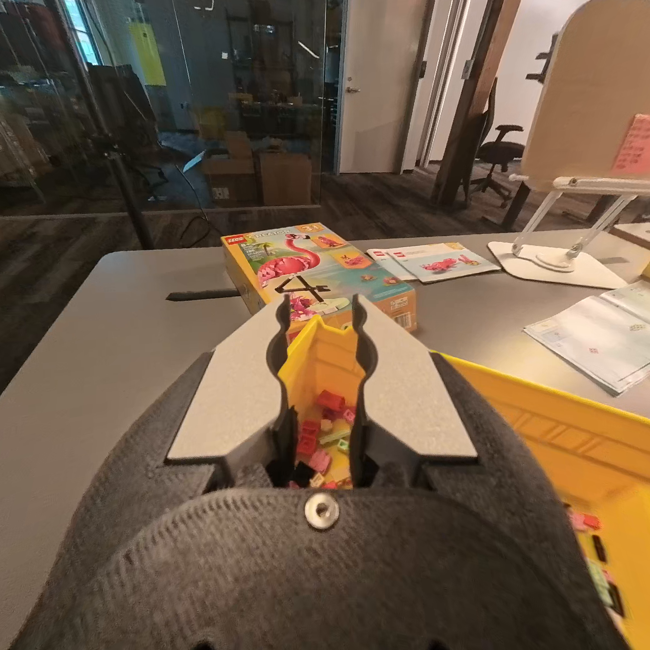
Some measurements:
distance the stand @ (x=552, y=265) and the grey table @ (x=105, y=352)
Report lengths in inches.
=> 31.0
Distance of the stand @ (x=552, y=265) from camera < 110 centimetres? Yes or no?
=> Yes.
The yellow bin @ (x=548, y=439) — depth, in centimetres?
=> 22.2
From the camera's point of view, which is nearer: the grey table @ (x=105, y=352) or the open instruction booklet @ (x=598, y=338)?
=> grey table
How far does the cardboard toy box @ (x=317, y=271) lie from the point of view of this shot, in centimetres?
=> 38.4
